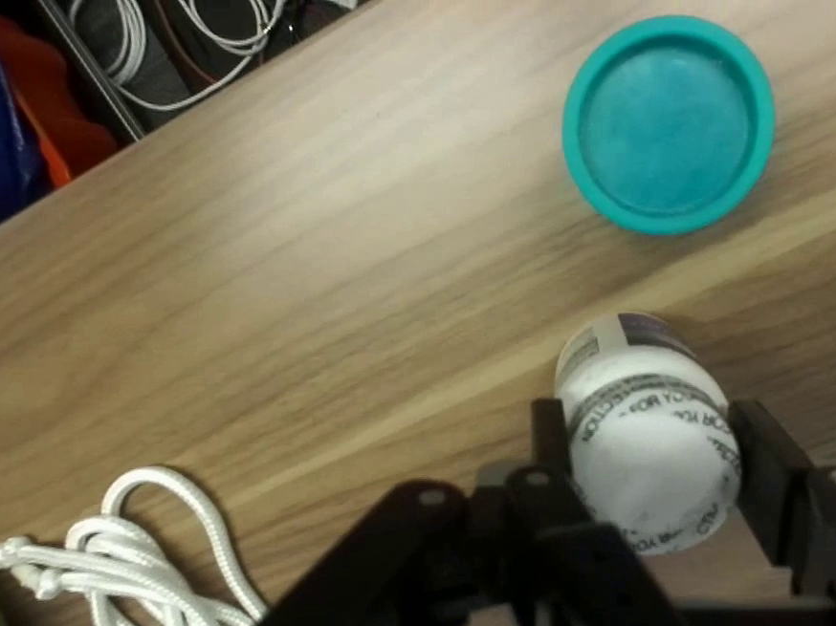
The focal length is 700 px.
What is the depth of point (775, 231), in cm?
22.5
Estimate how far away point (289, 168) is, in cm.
23.8
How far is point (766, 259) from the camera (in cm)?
22.7
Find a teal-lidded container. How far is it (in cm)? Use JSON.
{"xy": [669, 103], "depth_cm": 17.4}
